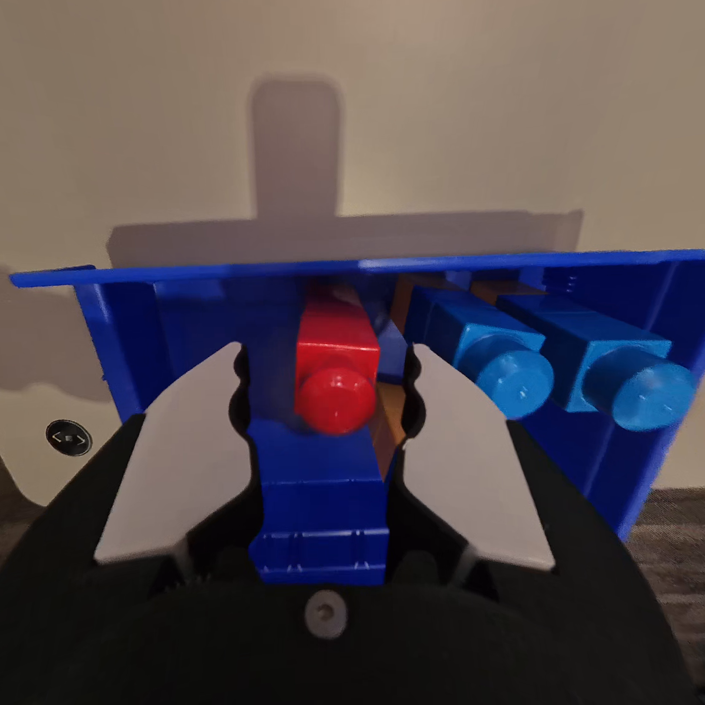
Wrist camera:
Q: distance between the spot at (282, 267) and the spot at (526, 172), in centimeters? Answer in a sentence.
The direct distance between the spot at (282, 267) and the spot at (526, 172) works out to 17.4 centimeters.
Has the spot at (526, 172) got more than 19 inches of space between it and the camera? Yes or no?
No.
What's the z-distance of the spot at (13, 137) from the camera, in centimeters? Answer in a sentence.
The spot at (13, 137) appears at a camera distance of 18.9 centimeters.
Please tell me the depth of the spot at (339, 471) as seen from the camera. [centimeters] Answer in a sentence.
The spot at (339, 471) has a depth from the camera of 29.5 centimeters.
